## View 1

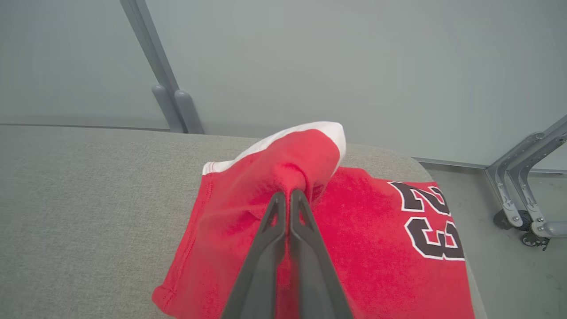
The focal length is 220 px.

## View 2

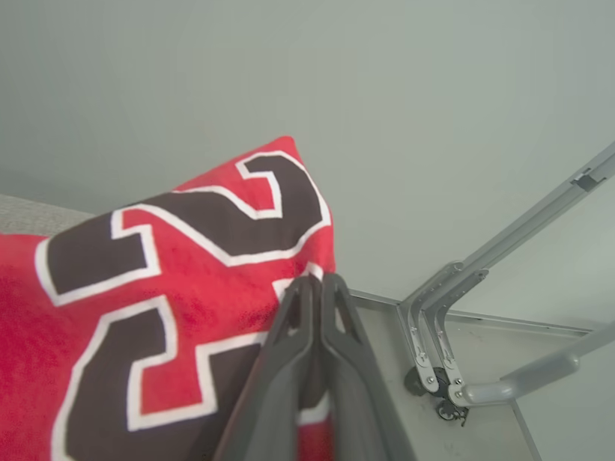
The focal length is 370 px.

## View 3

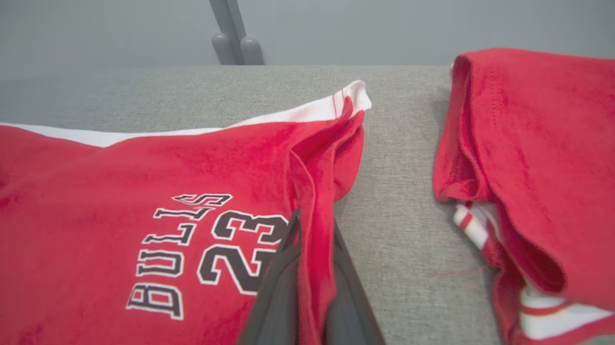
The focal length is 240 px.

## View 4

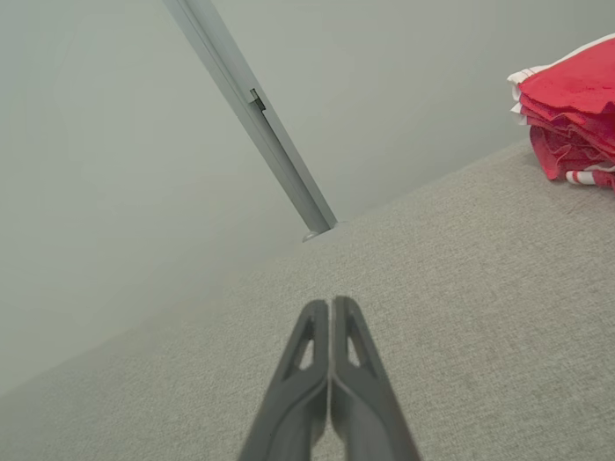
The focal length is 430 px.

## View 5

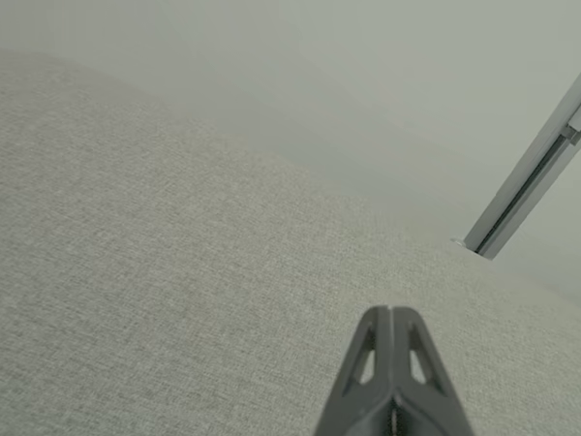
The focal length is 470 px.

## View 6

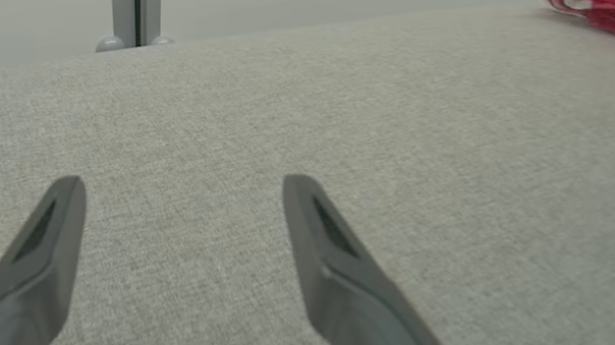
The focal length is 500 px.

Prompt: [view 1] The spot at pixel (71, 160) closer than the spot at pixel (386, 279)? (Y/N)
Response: N

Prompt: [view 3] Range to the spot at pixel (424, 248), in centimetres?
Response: 12.1 centimetres

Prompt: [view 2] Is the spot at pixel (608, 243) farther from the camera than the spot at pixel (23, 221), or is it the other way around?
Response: the spot at pixel (608, 243)

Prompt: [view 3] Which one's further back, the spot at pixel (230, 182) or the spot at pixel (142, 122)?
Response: the spot at pixel (142, 122)

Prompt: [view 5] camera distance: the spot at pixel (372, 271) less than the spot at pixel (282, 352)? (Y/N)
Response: N

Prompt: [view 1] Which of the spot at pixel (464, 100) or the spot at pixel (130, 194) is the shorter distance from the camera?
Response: the spot at pixel (130, 194)

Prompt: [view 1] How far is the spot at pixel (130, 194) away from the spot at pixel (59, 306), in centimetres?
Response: 11.7 centimetres

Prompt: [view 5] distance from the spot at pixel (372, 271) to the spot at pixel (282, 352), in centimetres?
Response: 11.7 centimetres

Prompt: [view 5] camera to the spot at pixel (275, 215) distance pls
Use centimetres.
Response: 35.6 centimetres

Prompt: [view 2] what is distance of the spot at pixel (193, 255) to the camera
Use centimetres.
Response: 9.5 centimetres

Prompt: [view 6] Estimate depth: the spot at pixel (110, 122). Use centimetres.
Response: 22.8 centimetres

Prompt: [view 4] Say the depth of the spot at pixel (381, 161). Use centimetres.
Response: 73.9 centimetres

